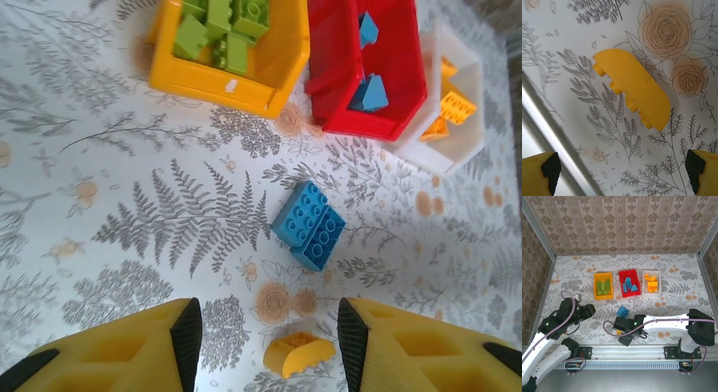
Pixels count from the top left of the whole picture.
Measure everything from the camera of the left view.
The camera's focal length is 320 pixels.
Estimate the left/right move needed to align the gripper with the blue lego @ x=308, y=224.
4.3cm to the right
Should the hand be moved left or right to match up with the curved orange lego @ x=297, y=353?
right
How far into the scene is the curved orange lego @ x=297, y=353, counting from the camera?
28.1cm
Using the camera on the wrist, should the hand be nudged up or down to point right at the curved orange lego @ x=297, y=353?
down
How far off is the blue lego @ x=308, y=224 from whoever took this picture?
32.2cm
